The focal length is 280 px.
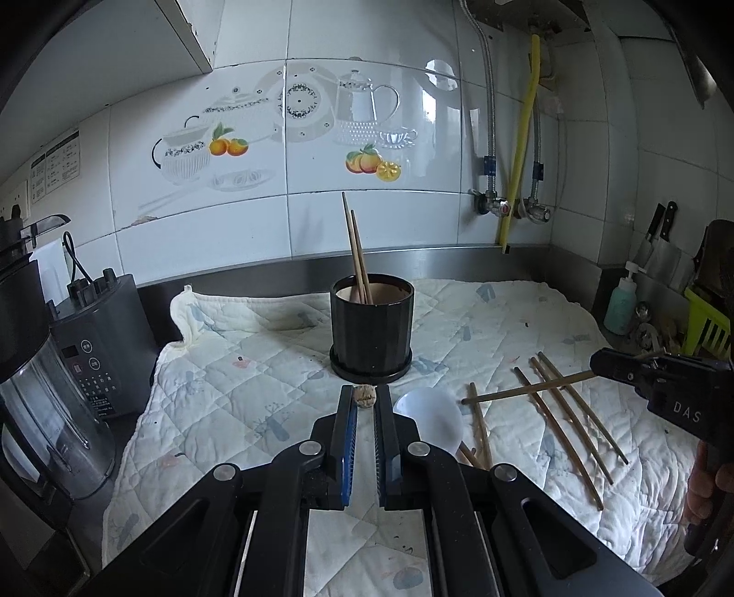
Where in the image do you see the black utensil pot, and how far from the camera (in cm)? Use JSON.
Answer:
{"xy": [371, 331], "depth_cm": 32.3}

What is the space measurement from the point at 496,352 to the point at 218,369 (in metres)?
0.420

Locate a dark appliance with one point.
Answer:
[101,345]

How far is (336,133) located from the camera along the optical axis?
0.393 metres

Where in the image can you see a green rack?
(708, 326)

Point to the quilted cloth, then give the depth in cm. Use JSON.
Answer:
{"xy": [257, 368], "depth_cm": 37.6}

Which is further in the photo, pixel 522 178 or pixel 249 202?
pixel 522 178

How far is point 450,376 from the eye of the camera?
36.3 cm

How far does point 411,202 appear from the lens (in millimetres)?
489

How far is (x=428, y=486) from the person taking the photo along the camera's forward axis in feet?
0.221

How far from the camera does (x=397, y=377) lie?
1.180 feet

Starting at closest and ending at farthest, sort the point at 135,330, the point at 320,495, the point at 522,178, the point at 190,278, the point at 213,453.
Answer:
the point at 320,495
the point at 213,453
the point at 135,330
the point at 190,278
the point at 522,178

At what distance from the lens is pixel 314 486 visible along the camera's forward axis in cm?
7.0

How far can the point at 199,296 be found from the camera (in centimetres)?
41.1

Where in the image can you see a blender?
(41, 395)

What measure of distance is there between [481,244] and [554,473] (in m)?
0.487

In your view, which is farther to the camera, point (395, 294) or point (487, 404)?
point (395, 294)

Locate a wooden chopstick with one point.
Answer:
[366, 396]

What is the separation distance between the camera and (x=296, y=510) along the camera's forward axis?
2.17 inches

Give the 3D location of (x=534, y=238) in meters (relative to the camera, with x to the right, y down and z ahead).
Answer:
(0.429, -0.210, 0.614)

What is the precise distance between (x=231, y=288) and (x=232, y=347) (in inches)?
3.91

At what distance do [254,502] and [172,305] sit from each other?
0.419m

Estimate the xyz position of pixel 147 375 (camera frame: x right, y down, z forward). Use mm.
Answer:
(-321, 81, 314)
